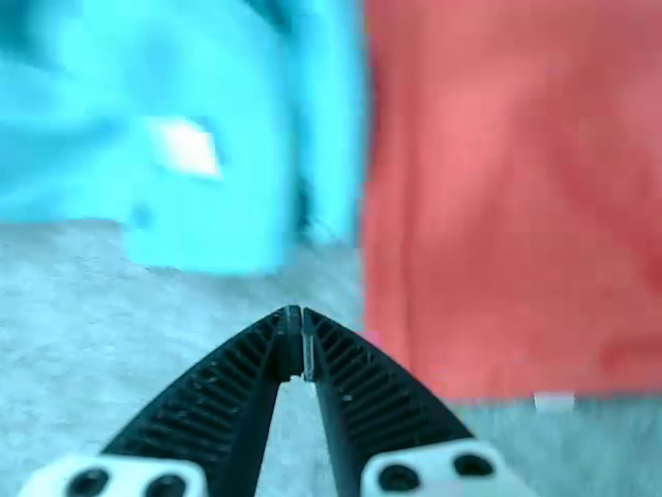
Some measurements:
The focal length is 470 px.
estimated depth of pixel [563, 327] = 18.7 centimetres
viewer distance to pixel [544, 175] = 18.5 centimetres
camera range to pixel [24, 341] = 20.0 centimetres
range to pixel [389, 278] = 19.1 centimetres
pixel [420, 178] range from camera = 18.9 centimetres
distance from pixel [544, 175] to pixel [363, 235] = 7.4 centimetres
line length pixel [563, 327] to pixel [641, 356] = 3.3 centimetres
pixel [641, 356] distance to camera = 18.6 centimetres
